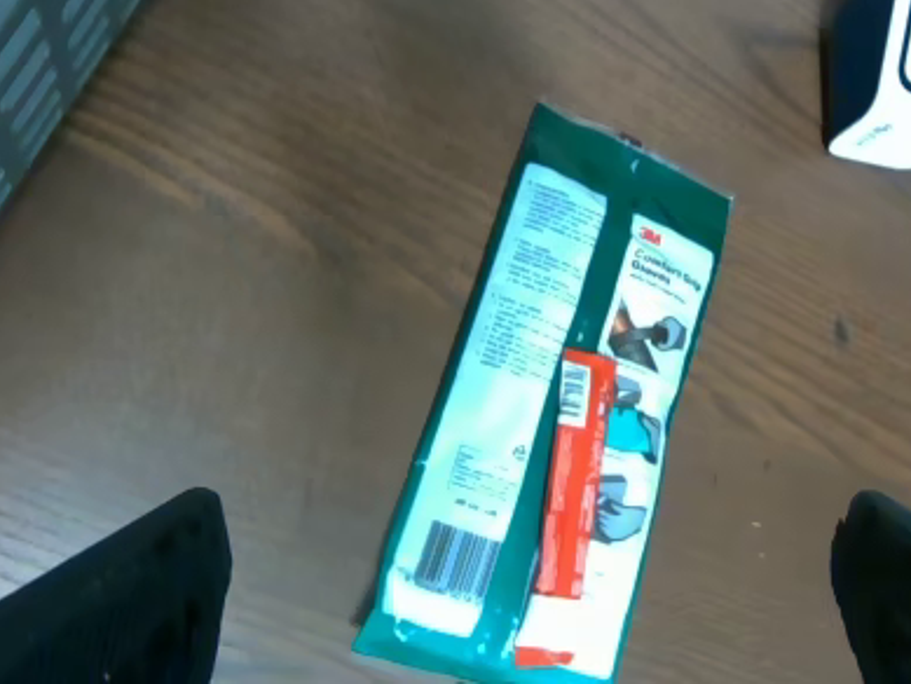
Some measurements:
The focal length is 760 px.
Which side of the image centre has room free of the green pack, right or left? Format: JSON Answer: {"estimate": "left"}
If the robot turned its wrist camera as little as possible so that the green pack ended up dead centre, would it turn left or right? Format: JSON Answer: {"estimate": "right"}
